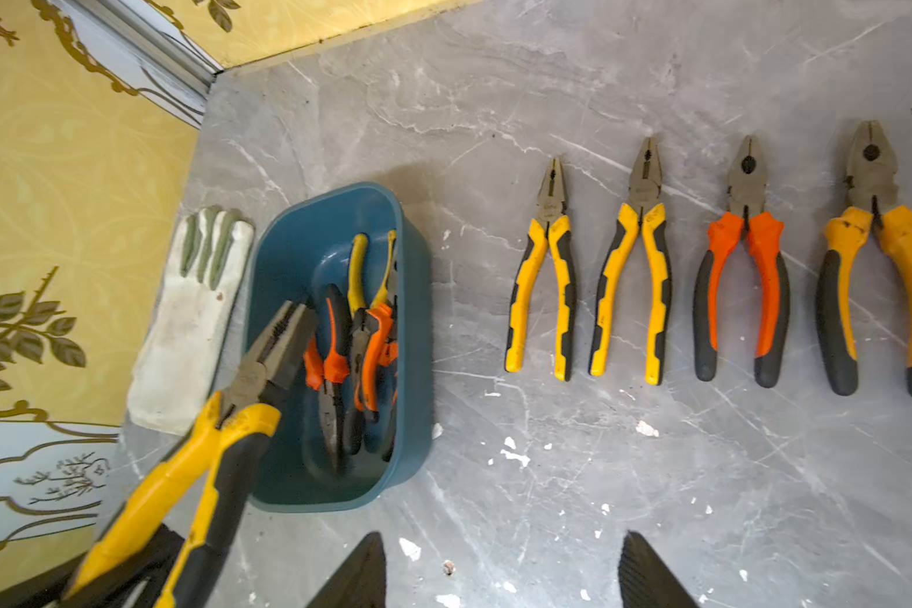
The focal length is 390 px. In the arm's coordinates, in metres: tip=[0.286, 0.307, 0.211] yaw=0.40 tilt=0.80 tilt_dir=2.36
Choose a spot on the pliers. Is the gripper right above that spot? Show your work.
Pliers: at (875, 210)
Spot straight below the gripper: (601, 484)
Offset right in the image ~ 0.178 m
Offset up in the image ~ 0.157 m
Image right, in the arm's axes = (cos(yaw), sin(yaw)) = (cos(0.40), sin(0.40)) = (0.921, 0.389)
Image up, in the arm's axes = (-sin(yaw), cos(yaw)) = (-0.389, 0.921)
Move = offset right * image right + offset up * image up = 0.178 * (0.921, 0.389) + 0.157 * (-0.389, 0.921) = (0.103, 0.214) m
New position = tip + move = (0.286, 0.307) + (0.103, 0.214) = (0.389, 0.521) m
Distance to move = sqrt(0.103**2 + 0.214**2) = 0.237 m
Lined up (within 0.02 m)? 0.237 >= 0.02, so no
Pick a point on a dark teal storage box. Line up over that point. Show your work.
Dark teal storage box: at (302, 259)
Spot straight below the gripper: (601, 484)
Offset right in the image ~ -0.267 m
Offset up in the image ~ 0.187 m
Image right, in the arm's axes = (cos(yaw), sin(yaw)) = (cos(0.40), sin(0.40)) = (0.921, 0.389)
Image up, in the arm's axes = (-sin(yaw), cos(yaw)) = (-0.389, 0.921)
Move = offset right * image right + offset up * image up = -0.267 * (0.921, 0.389) + 0.187 * (-0.389, 0.921) = (-0.319, 0.068) m
New position = tip + move = (0.286, 0.307) + (-0.319, 0.068) = (-0.033, 0.375) m
Distance to move = sqrt((-0.319)**2 + 0.068**2) = 0.326 m
Lined up before moving (within 0.02 m)? 0.326 >= 0.02, so no
